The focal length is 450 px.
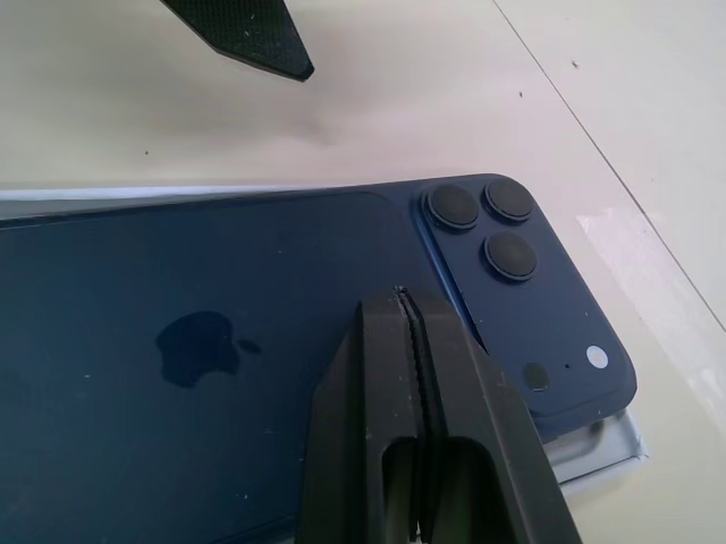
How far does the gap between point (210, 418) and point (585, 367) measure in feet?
0.304

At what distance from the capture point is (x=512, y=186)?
14.3 centimetres

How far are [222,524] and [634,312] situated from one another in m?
0.172

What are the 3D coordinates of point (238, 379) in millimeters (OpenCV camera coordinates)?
(-24, 22, 90)

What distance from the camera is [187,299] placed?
9.7 centimetres

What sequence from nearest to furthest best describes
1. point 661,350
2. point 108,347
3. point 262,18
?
point 108,347 → point 262,18 → point 661,350

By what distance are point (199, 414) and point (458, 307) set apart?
6.6cm

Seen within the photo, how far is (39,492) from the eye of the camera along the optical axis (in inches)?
2.96

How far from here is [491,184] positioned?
5.55 inches

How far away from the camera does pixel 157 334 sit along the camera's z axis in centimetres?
9.2

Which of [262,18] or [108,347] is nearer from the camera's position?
[108,347]

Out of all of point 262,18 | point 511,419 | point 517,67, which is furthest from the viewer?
point 517,67

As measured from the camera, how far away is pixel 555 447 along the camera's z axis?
0.429 ft

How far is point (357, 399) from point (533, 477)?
0.024 meters

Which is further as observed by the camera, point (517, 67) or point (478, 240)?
point (517, 67)

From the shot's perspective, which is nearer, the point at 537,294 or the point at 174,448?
the point at 174,448

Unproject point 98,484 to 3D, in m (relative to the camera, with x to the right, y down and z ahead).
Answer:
(-0.045, 0.037, 0.077)

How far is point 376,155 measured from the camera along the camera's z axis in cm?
18.1

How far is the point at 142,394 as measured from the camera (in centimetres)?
8.6

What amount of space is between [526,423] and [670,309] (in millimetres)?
165

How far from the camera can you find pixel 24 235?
99mm

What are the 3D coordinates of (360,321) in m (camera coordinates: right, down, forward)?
(0.001, 0.008, 0.074)
